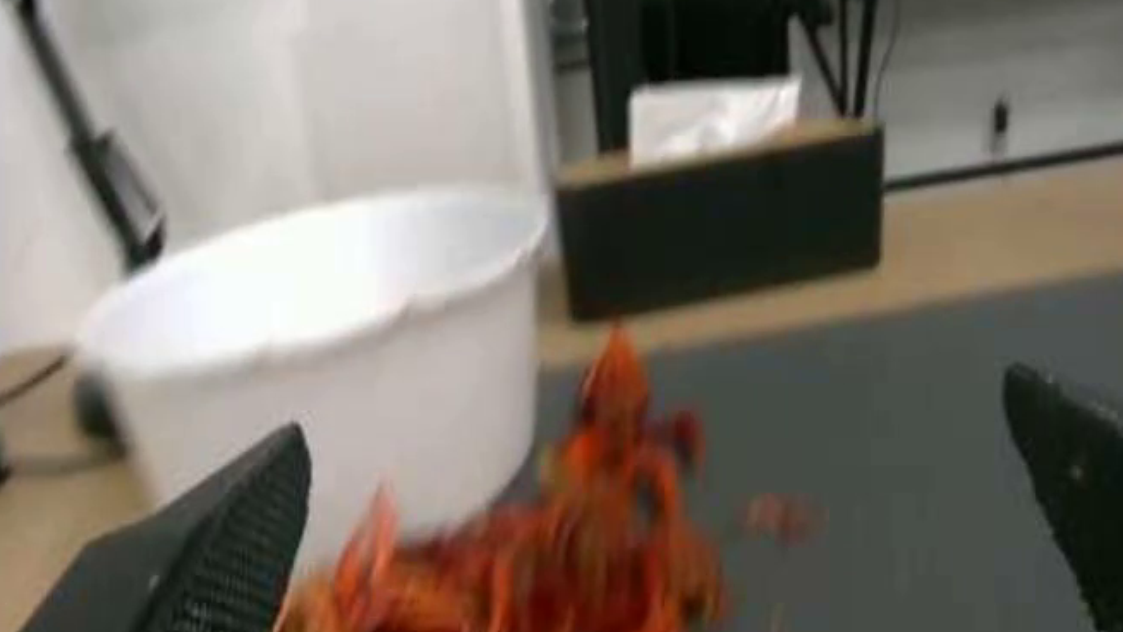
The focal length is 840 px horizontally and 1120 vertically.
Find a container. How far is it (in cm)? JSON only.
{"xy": [292, 296], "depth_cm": 51.0}
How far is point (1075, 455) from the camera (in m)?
0.103
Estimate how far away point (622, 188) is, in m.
0.567
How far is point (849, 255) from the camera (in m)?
0.592
